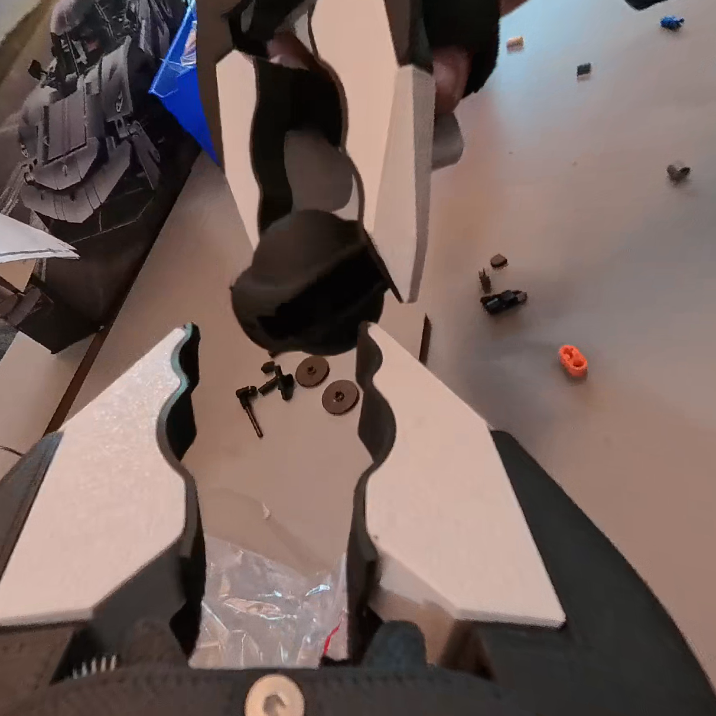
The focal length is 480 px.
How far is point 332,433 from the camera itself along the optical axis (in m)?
0.287

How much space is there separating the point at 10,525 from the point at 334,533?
20.4cm

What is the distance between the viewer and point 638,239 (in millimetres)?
290

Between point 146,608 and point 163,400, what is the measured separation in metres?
0.043

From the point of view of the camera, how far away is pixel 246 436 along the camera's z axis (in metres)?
0.307

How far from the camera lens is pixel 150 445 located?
82mm

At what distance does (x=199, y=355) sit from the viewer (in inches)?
14.47

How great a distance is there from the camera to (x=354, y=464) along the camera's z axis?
0.889 feet

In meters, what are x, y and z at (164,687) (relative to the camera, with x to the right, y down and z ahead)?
(-0.021, 0.035, 0.046)

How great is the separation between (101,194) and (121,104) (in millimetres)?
98

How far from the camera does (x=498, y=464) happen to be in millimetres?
89

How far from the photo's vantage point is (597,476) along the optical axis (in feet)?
0.754

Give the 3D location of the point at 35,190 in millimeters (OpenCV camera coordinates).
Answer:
(-283, -146, 378)

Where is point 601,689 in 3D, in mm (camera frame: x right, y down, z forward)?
(27, 38, 58)

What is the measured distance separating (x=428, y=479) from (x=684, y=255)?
0.253 m

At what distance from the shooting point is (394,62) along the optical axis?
5.36 inches

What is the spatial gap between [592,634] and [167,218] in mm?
545
